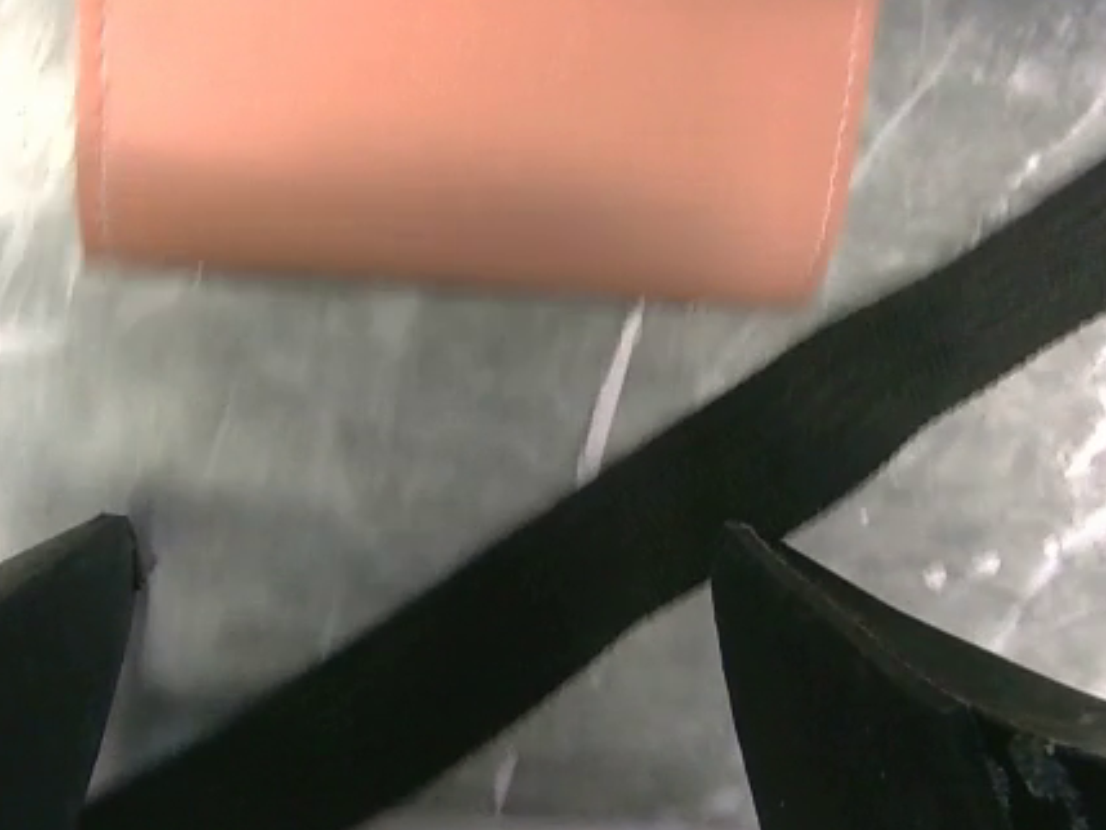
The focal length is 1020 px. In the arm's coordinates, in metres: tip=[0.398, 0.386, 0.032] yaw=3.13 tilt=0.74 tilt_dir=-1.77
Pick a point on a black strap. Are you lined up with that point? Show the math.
Black strap: pixel (431, 681)
Going straight down, the gripper lands at: (409, 523)
Error right in the image ~ 0.003 m
Error up in the image ~ -0.027 m
Image right, in the arm's axes = (cos(yaw), sin(yaw)) = (cos(3.13), sin(3.13)) = (-1.000, 0.012)
Image up, in the arm's axes = (-sin(yaw), cos(yaw)) = (-0.012, -1.000)
Move = error right * image right + error up * image up = 0.003 * (-1.000, 0.012) + (-0.027) * (-0.012, -1.000) = (-0.003, 0.027) m
Target = tip + move = (0.398, 0.386) + (-0.003, 0.027) = (0.395, 0.413) m
Length of the move = sqrt((-0.003)**2 + 0.027**2) = 0.027 m
Lined up (within 0.02 m)? 0.027 >= 0.02, so no
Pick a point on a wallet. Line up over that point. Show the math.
Wallet: pixel (547, 50)
Going straight down, the gripper lands at: (409, 523)
Error right in the image ~ 0.016 m
Error up in the image ~ 0.068 m
Image right, in the arm's axes = (cos(yaw), sin(yaw)) = (cos(3.13), sin(3.13)) = (-1.000, 0.012)
Image up, in the arm's axes = (-sin(yaw), cos(yaw)) = (-0.012, -1.000)
Move = error right * image right + error up * image up = 0.016 * (-1.000, 0.012) + 0.068 * (-0.012, -1.000) = (-0.017, -0.068) m
Target = tip + move = (0.398, 0.386) + (-0.017, -0.068) = (0.381, 0.318) m
Length of the move = sqrt((-0.017)**2 + (-0.068)**2) = 0.070 m
Lined up already (within 0.02 m)? 0.070 >= 0.02, so no
